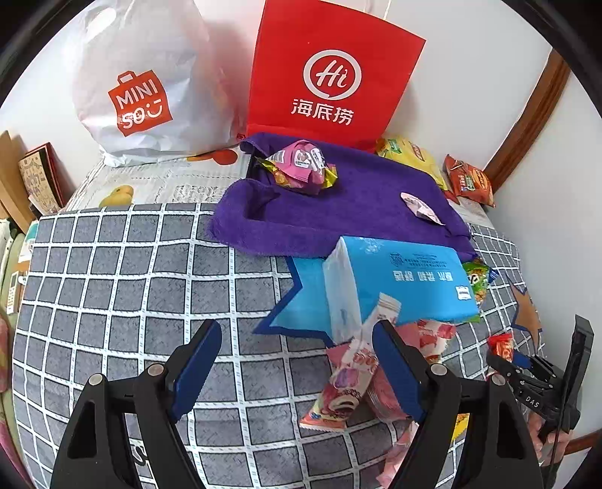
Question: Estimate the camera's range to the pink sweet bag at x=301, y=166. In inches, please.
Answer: About 9.4 inches

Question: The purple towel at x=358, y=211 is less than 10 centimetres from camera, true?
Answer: No

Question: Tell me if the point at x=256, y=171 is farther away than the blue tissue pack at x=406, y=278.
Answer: Yes

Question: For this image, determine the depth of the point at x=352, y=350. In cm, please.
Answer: About 14.8 centimetres

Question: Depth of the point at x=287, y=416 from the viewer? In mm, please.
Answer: About 154 millimetres

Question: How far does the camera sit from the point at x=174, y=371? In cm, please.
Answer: About 6.7 centimetres

